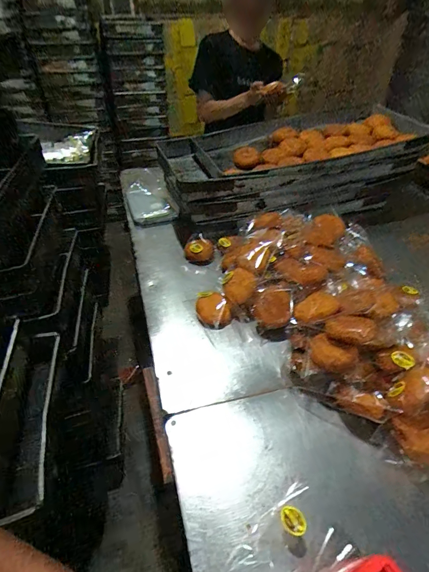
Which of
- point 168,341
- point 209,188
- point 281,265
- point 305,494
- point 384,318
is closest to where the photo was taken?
point 305,494

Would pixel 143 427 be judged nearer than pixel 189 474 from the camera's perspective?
No

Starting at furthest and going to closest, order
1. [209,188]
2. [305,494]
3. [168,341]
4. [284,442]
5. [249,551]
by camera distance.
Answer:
[209,188] > [168,341] > [284,442] > [305,494] > [249,551]

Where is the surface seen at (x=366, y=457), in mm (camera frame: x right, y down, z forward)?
(273, 307, 616)

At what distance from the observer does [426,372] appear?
608mm

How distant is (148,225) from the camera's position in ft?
3.906

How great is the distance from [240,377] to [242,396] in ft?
0.158

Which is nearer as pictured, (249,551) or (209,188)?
(249,551)

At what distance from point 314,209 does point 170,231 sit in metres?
0.506

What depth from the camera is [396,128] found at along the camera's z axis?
1.352 meters

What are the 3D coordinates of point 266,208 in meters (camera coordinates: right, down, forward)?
(0.172, -0.257, 1.141)

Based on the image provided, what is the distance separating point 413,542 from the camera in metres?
0.532

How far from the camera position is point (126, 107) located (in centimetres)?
216.2

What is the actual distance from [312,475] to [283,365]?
226 millimetres

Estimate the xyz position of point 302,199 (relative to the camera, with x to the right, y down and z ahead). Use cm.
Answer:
(29.9, -29.2, 115.8)

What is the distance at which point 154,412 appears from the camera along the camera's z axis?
0.706 m

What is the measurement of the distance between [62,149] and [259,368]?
0.824 metres

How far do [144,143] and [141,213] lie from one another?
46.21 inches

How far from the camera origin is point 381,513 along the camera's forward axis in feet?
1.812

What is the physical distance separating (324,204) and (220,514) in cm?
98.5

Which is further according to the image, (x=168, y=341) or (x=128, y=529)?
(x=128, y=529)

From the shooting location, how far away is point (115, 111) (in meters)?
2.173

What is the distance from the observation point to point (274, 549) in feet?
1.689
